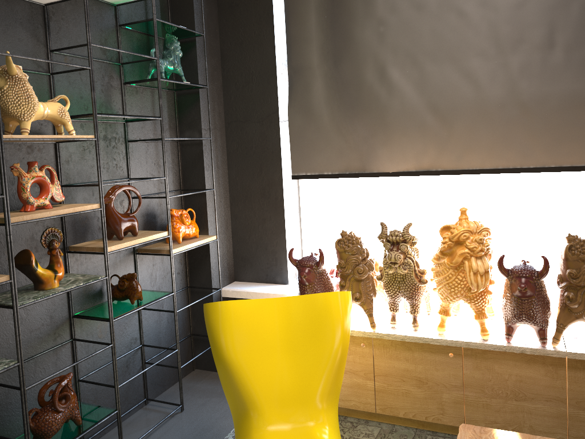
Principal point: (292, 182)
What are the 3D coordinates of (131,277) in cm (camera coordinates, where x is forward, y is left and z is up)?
(273, 87, -51)

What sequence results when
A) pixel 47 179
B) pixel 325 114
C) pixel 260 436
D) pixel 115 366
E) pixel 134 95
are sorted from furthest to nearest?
pixel 325 114 > pixel 134 95 > pixel 115 366 > pixel 47 179 > pixel 260 436

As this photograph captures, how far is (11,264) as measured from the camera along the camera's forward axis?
2.00 meters

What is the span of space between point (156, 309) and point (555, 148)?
246cm

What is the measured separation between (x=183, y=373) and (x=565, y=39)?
10.2ft

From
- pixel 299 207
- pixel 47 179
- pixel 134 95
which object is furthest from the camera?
pixel 299 207

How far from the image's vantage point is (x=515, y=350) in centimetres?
237

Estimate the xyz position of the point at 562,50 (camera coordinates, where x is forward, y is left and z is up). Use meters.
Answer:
(2.76, -1.47, 0.72)

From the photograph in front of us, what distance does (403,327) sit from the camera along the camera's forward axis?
2.69 m

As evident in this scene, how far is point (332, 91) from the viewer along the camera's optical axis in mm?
3320

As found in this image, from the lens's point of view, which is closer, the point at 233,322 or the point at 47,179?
the point at 233,322

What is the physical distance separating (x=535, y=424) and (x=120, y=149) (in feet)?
8.50

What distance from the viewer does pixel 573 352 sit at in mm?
2267

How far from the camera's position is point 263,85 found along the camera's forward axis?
350cm

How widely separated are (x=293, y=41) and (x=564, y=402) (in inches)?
101

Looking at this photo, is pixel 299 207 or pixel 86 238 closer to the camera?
pixel 86 238

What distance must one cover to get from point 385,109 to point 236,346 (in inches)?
68.9

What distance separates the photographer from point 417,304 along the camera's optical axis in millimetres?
2623

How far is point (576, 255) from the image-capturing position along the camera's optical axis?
222cm

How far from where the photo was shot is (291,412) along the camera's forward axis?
2046mm

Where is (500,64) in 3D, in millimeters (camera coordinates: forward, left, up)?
(2887, -1190, 677)

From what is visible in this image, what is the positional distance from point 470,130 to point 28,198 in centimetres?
236

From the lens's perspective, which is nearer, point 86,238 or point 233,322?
point 233,322
